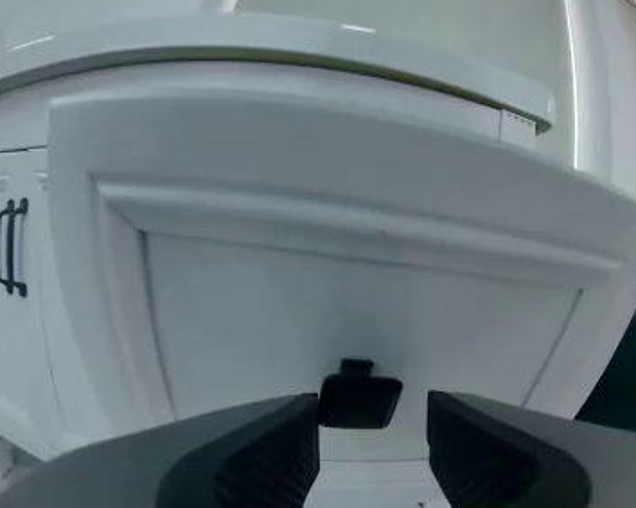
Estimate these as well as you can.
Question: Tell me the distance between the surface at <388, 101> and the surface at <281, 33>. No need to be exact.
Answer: Looks like 13 centimetres.

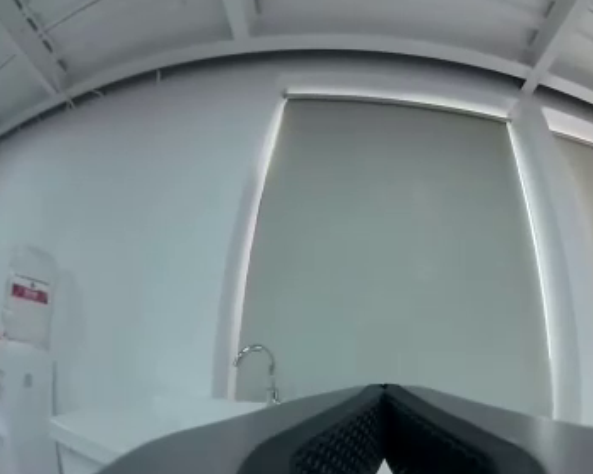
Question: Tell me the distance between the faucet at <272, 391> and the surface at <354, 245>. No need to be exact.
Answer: Looks like 71 centimetres.

